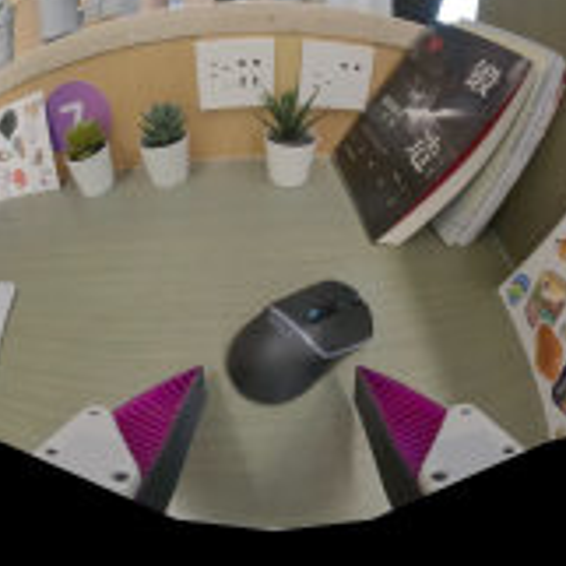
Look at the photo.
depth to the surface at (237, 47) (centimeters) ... 25
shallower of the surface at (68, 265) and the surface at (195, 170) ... surface at (68, 265)
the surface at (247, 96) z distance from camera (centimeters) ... 30
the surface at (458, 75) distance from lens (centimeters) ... 20
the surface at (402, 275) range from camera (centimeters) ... 27
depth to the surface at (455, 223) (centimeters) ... 28
